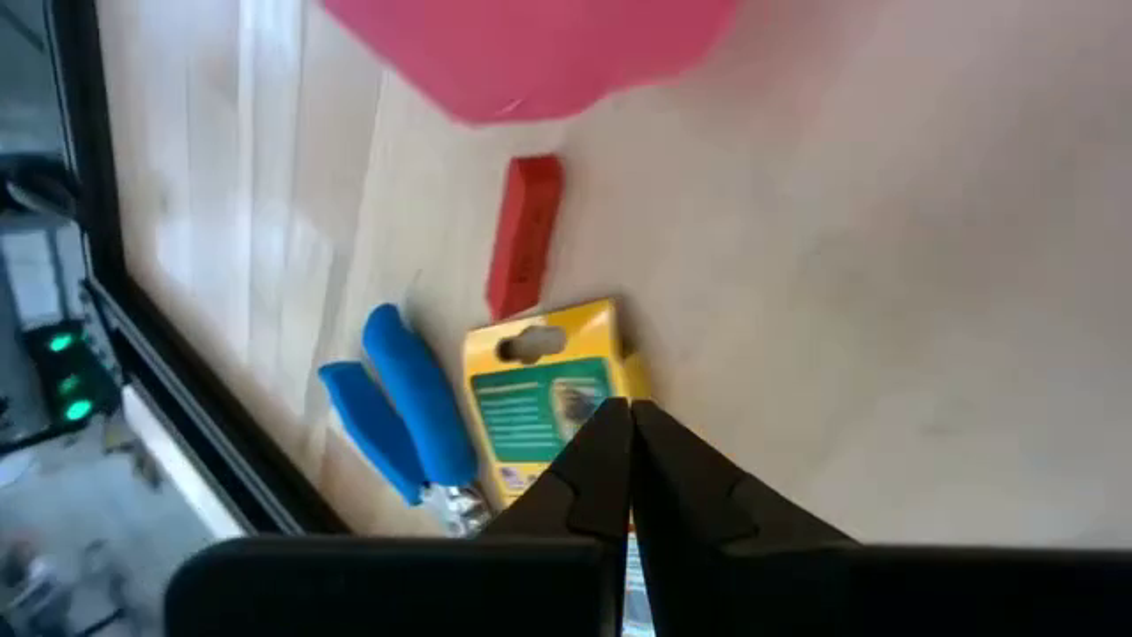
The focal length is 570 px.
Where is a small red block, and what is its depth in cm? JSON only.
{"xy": [533, 191], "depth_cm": 15.9}
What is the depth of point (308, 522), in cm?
32.0
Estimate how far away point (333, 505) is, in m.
0.326
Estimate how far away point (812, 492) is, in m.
0.153
